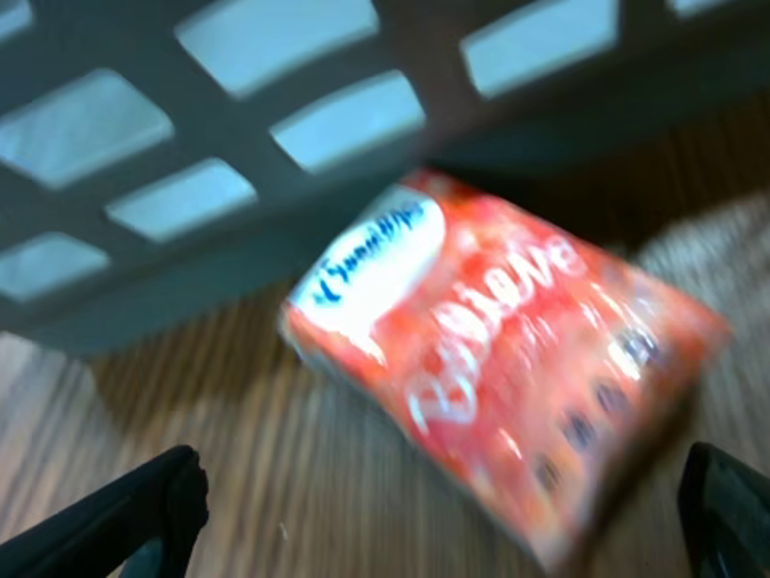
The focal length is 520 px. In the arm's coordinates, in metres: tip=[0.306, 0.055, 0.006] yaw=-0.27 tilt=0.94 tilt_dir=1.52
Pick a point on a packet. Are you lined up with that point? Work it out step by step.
Packet: at (526, 352)
Where the gripper would land, going straight down: (467, 486)
Offset right in the picture ≈ 0.019 m
Offset up in the picture ≈ 0.018 m
Picture right, in the arm's axes = (cos(yaw), sin(yaw)) = (cos(-0.27), sin(-0.27)) = (0.964, -0.267)
Picture up, in the arm's axes = (-sin(yaw), cos(yaw)) = (0.267, 0.964)
Move = offset right · picture right + offset up · picture up = 0.019 · (0.964, -0.267) + 0.018 · (0.267, 0.964) = (0.023, 0.012) m
New position = tip + move = (0.306, 0.055) + (0.023, 0.012) = (0.329, 0.067) m
Length of the move = √(0.023² + 0.012²) = 0.026 m
Lined up (within 0.02 m)? 0.026 ≥ 0.02, so no
